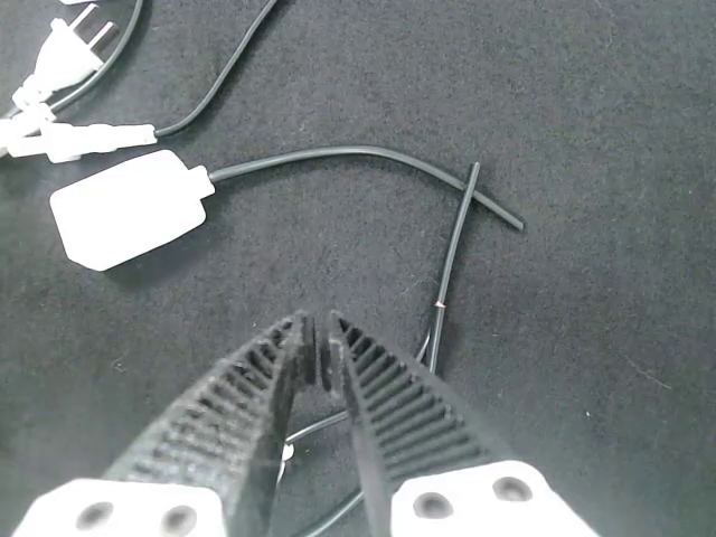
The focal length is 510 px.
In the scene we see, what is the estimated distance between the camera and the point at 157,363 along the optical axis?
7.63 inches

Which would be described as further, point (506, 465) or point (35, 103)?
point (35, 103)

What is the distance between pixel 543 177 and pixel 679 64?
68 millimetres

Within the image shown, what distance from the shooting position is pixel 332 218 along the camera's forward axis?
196 mm

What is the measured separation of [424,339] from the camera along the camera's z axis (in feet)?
0.61

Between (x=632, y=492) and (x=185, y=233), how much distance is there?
0.19 meters

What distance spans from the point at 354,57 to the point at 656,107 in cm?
11.7

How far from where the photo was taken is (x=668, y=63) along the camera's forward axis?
19.4cm

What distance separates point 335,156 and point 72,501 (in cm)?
15.2

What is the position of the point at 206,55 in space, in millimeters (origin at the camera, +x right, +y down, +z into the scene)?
(-60, -86, 212)

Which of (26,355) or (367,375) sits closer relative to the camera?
(367,375)

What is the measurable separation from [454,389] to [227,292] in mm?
92

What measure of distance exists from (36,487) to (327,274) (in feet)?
0.44

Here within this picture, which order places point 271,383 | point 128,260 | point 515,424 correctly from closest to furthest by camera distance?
point 271,383, point 515,424, point 128,260

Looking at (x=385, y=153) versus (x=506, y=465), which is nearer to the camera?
(x=506, y=465)

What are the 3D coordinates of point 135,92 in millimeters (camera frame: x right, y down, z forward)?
(-90, -70, 212)

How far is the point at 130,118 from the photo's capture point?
0.21 meters

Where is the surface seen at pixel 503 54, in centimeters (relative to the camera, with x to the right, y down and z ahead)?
(6.0, -8.1, 20.0)

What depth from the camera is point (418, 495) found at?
2.97 inches

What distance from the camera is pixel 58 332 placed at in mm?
199

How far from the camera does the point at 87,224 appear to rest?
18.5cm

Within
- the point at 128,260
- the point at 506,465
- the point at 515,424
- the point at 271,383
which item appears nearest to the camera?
the point at 506,465

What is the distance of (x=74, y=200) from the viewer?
0.614 ft
